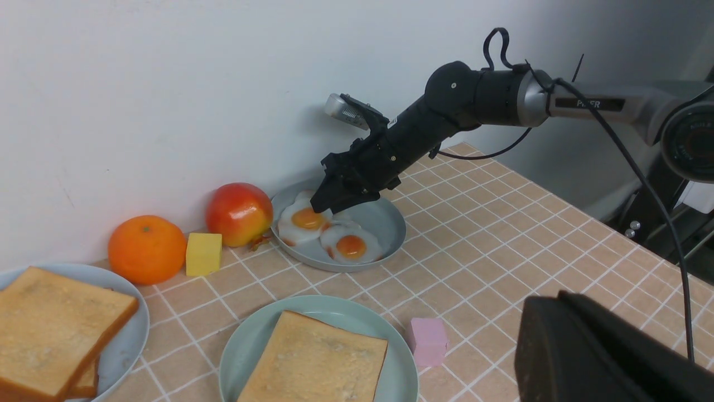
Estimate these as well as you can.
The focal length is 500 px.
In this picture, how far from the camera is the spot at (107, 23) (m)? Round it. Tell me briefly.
The spot at (107, 23) lies at roughly 0.44 m from the camera.
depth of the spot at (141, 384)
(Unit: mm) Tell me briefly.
Relative to the camera, the spot at (141, 384) sits at a depth of 455 mm.
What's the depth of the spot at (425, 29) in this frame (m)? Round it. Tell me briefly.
Along the camera's viewing axis, the spot at (425, 29) is 0.73 m out.
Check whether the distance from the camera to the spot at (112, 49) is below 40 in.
Yes.
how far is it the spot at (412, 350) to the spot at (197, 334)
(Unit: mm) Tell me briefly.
distance from the spot at (412, 350) to the spot at (197, 334) is roughly 221 mm
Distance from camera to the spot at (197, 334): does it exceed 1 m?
No.
